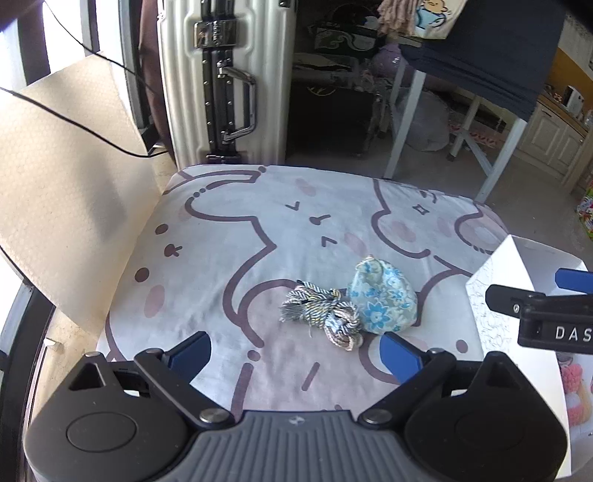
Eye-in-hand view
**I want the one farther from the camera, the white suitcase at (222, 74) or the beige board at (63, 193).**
the white suitcase

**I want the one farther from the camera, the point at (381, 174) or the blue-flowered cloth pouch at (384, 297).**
the point at (381, 174)

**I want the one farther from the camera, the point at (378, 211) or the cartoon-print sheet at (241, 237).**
the point at (378, 211)

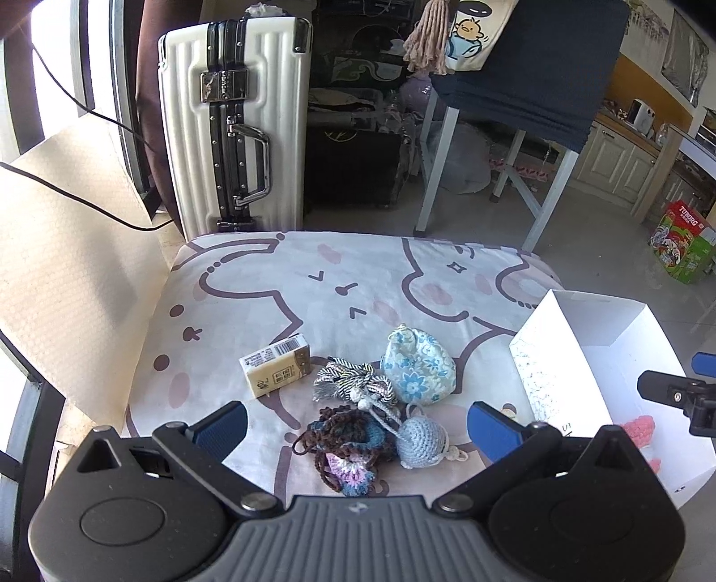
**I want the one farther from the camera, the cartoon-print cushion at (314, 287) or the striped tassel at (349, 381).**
the cartoon-print cushion

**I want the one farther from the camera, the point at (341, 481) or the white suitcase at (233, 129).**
the white suitcase at (233, 129)

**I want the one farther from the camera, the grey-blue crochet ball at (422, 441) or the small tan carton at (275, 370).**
the small tan carton

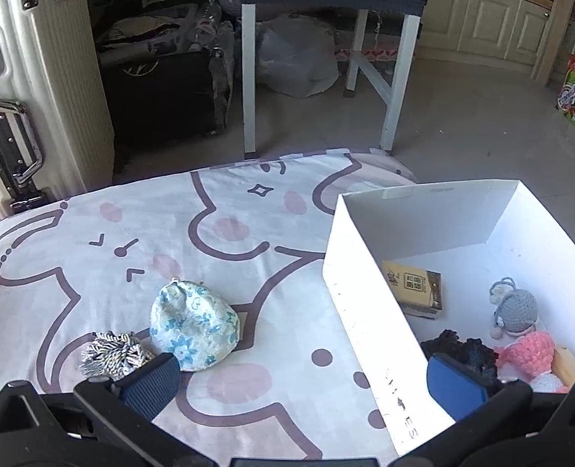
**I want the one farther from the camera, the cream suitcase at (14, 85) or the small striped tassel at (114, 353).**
the cream suitcase

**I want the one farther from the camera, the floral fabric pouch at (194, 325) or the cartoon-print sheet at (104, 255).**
the cartoon-print sheet

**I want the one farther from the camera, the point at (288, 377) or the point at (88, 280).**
the point at (88, 280)

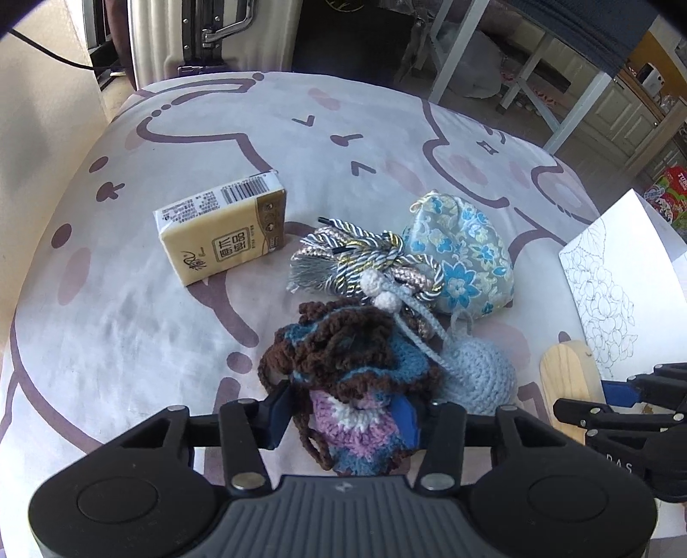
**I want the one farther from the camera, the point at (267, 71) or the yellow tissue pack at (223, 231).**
the point at (267, 71)

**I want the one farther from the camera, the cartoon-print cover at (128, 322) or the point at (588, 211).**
the point at (588, 211)

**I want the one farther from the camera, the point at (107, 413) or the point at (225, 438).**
the point at (107, 413)

